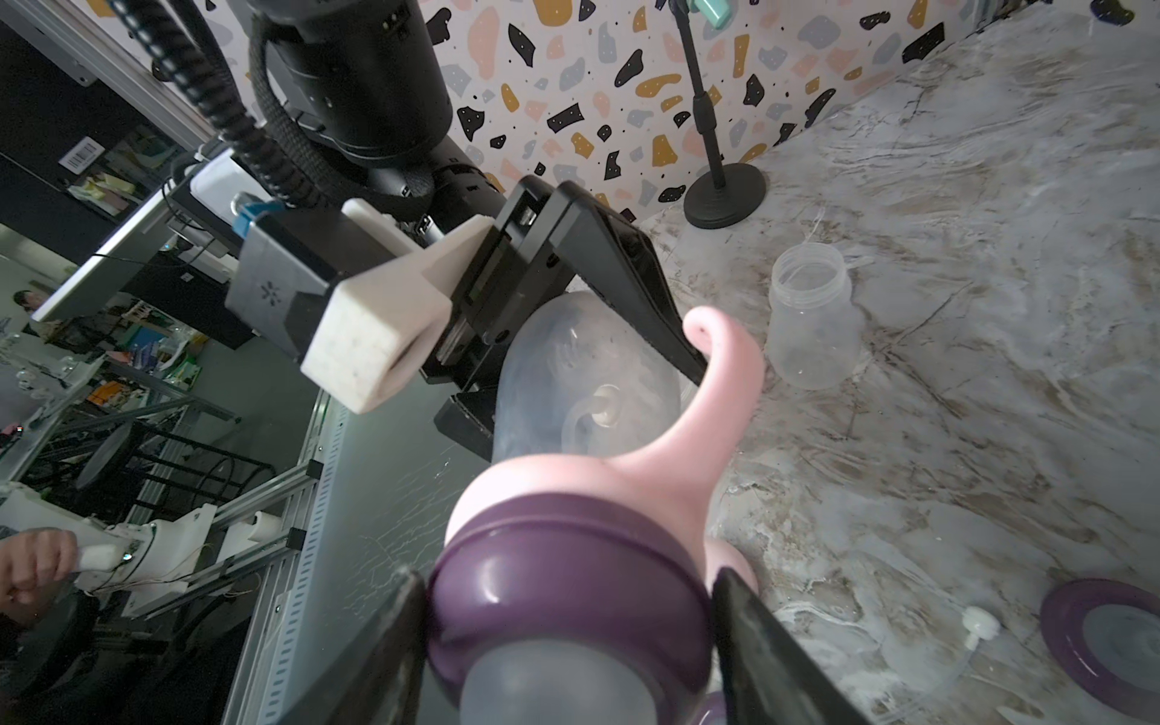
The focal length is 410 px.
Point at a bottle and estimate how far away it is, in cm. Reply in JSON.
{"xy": [815, 321], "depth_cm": 33.4}
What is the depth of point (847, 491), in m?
0.356
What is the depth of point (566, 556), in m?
0.070
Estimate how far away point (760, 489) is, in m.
0.389
